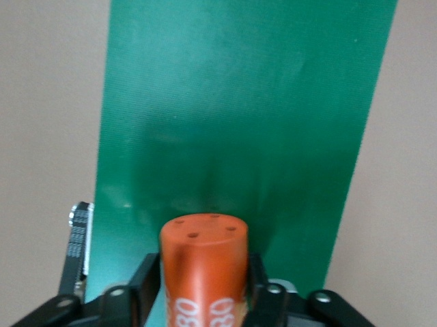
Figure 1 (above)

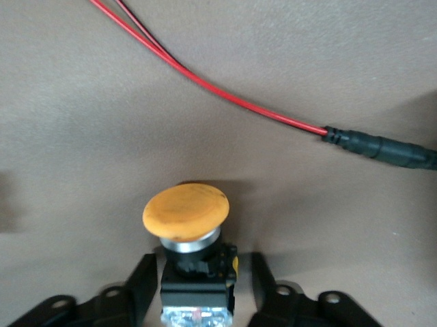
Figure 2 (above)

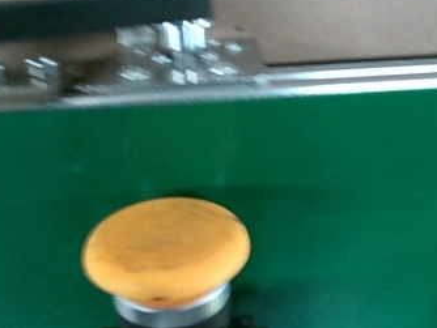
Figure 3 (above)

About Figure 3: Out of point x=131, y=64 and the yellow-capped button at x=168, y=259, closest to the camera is the yellow-capped button at x=168, y=259.
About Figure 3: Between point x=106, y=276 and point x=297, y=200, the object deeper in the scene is point x=297, y=200.
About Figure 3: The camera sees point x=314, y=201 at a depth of fourteen centimetres.
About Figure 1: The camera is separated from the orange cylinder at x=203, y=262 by twelve centimetres.
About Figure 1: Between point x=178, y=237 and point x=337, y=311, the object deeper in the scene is point x=178, y=237.
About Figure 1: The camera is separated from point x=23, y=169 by twenty-two centimetres.
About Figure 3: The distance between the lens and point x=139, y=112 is thirteen centimetres.
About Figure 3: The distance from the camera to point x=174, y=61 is fifteen centimetres.
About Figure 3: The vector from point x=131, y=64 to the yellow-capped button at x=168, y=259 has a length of six centimetres.
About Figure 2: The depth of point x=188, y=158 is thirteen centimetres.
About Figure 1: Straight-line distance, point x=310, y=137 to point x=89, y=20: nineteen centimetres.
